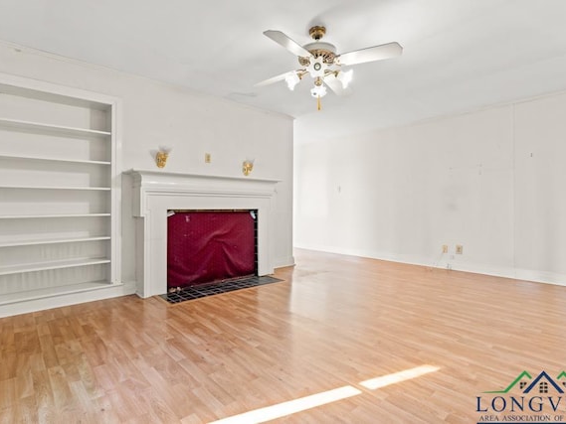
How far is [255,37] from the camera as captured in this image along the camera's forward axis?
2.79 m

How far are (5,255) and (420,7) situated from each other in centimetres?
414

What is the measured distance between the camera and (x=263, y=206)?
4567 mm

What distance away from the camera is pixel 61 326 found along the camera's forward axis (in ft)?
8.81

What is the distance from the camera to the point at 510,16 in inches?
94.0

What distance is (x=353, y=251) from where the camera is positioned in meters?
6.40

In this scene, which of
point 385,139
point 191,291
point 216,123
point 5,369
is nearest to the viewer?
point 5,369

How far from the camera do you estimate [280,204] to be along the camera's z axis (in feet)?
16.8

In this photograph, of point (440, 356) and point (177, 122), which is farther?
point (177, 122)

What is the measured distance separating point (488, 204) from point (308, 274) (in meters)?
2.84

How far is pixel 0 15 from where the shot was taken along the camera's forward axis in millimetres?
2567

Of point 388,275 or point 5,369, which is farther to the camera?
point 388,275

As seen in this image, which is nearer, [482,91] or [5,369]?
[5,369]

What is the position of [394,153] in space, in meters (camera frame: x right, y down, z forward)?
(2.05, -1.08, 5.78)

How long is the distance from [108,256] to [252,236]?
5.82ft

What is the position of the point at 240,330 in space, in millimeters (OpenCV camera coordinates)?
(-336, 939, 2538)

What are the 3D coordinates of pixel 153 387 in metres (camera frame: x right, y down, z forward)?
(-0.70, 0.95, 1.75)

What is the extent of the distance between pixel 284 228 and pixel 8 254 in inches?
132

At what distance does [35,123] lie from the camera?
9.85ft

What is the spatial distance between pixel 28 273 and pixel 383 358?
3343 mm

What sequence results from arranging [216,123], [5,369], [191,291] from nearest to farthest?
1. [5,369]
2. [191,291]
3. [216,123]

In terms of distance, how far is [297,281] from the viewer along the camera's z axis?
13.7 feet

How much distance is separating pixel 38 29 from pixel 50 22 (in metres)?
0.19
